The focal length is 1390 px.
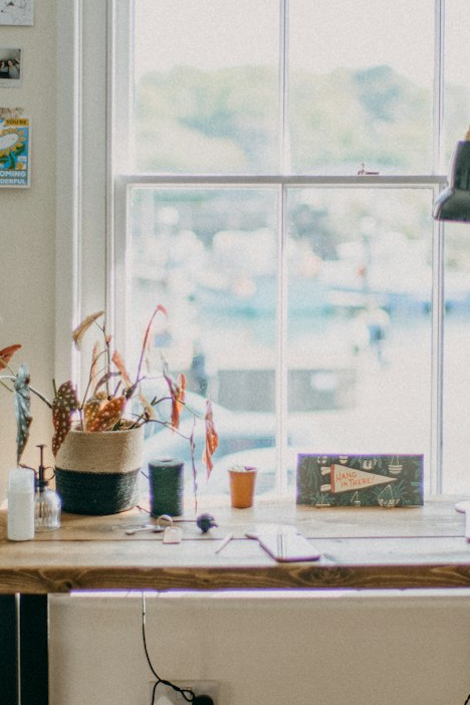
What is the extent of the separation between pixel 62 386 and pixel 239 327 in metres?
0.48

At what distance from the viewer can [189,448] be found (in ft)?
10.5

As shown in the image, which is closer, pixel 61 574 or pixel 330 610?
pixel 61 574

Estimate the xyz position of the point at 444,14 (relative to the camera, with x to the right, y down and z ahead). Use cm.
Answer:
(47, -76, 316)

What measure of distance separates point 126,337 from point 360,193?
63 centimetres

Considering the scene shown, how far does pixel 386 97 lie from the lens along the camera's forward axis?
319 centimetres

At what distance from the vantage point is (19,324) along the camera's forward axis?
314cm

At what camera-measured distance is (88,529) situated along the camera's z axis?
9.09ft

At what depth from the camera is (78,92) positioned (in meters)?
3.13

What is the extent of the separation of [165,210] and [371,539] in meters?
0.97

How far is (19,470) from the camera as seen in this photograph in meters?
2.71

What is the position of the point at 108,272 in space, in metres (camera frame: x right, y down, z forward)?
(-0.28, -0.18, 3.18)

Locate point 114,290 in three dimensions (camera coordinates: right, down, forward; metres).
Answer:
(-0.27, -0.14, 3.20)

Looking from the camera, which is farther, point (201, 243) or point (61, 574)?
point (201, 243)

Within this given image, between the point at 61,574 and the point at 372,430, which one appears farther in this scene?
the point at 372,430

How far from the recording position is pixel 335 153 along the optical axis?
3.19 metres

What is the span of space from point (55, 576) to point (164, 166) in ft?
3.69

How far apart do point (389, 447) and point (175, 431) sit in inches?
19.8

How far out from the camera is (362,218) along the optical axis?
3.19 meters

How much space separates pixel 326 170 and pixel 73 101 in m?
0.58

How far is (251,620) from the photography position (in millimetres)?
3118
